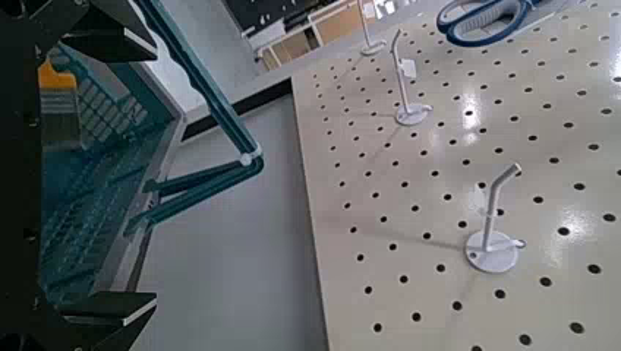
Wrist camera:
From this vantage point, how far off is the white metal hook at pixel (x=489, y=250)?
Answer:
9 inches
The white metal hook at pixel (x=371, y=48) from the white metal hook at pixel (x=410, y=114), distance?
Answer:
7 inches
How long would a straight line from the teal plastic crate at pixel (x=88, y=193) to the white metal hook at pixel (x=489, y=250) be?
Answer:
15 inches
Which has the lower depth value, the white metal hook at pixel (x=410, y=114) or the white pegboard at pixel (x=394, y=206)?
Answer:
the white pegboard
